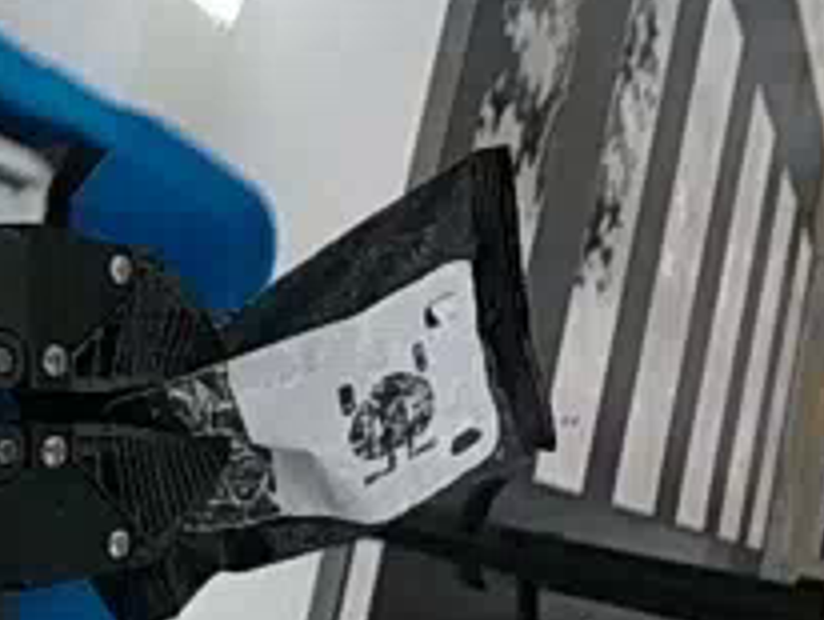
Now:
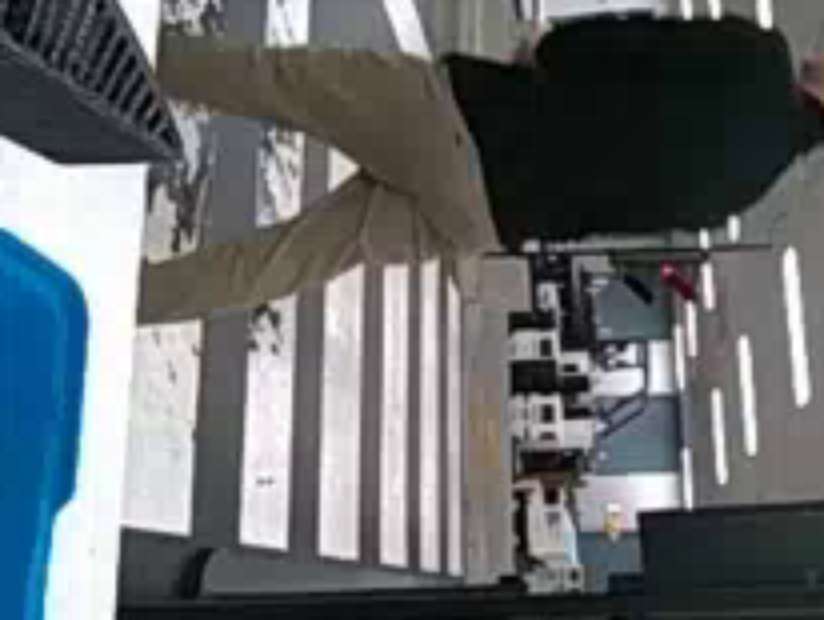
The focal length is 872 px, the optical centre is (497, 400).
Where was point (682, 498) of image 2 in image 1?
out of view
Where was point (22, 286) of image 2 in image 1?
[186, 201]
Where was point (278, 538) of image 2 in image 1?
[573, 480]
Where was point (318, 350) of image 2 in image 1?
[646, 292]
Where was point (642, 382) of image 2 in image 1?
out of view
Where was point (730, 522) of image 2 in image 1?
out of view
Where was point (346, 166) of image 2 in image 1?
[708, 99]
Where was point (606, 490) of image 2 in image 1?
out of view
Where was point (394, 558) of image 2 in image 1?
[691, 518]
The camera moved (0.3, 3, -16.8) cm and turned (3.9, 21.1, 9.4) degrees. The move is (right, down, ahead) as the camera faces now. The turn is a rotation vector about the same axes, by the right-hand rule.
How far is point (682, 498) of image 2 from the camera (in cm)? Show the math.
Same point in image 1: out of view, so can't triangulate
Estimated depth ≈ 1238.9 cm
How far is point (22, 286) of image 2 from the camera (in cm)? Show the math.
Same point in image 1: (186, 201)
Lens distortion: small
Corrected for the turn = (186, 201) rotated by (-3.9, -21.1, -9.4) degrees = (-278, 318)
Parallax in x = -278 - 22 = -300 px
Pixels from centre = -278 - 497 = -775 px
Depth = (focal length * move right - pixels from centre * move ahead) / parallax = (872 * 0.3 - (-775) * (-16.8)) / (-300) = (261.6 - 13020) / (-300) = -12758.4 / (-300) = 42.5 cm
